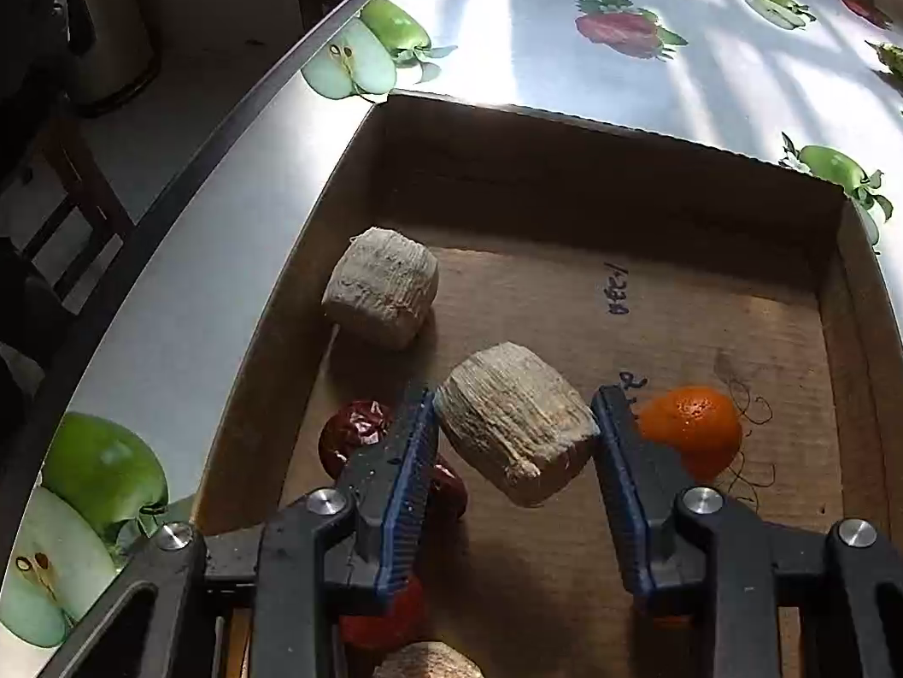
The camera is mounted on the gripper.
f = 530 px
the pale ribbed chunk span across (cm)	3.4
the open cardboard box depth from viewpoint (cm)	17.9
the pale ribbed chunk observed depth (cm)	9.9
